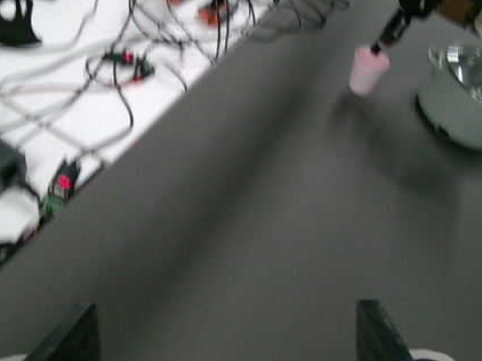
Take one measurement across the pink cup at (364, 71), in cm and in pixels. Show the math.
Physical size: about 6.9 cm
Edge pixels: (352, 67), (381, 77)
Size in the image = sqrt((381 - 352)^2 + (77 - 67)^2) = 31 px
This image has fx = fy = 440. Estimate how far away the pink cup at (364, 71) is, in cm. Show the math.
Depth = focal length * physical size / size in the image = 440 * 6.9 / 31 = 97.9 cm
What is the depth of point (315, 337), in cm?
63.9
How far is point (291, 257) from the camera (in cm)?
71.3
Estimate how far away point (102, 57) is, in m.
0.874
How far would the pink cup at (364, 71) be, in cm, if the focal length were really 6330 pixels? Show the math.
Depth = focal length * physical size / size in the image = 6330 * 6.9 / 31 = 1408.9 cm
